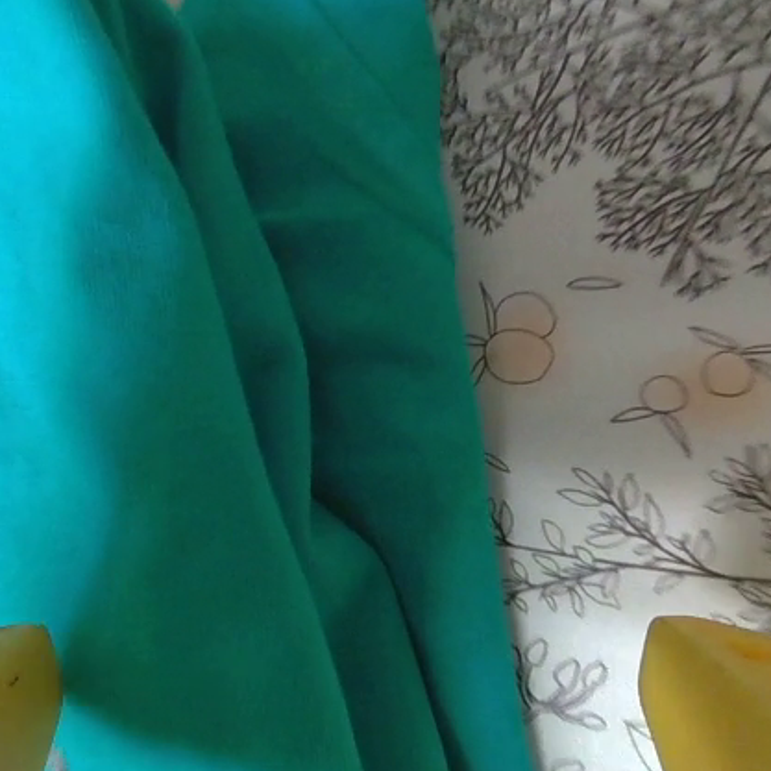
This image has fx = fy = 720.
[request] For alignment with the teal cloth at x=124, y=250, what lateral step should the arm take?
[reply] 3.1 cm to the left.
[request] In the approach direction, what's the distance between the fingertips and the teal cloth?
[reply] 2.8 cm.
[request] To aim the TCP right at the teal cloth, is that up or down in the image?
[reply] Up.
